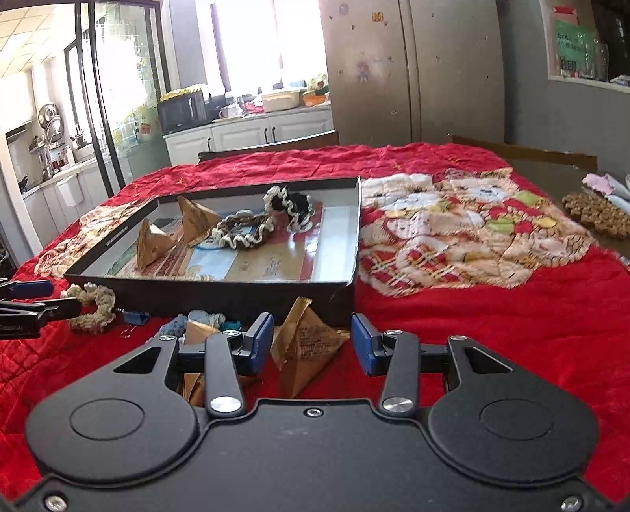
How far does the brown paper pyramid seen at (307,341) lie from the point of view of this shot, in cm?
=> 16.2 cm.
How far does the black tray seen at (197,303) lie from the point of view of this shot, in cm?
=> 21.0 cm.
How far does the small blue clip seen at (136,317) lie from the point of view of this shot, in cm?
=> 22.3 cm.
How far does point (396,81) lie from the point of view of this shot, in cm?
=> 120.2 cm.
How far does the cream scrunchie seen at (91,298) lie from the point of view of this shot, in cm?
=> 22.4 cm.
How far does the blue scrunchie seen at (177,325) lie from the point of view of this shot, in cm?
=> 20.3 cm.
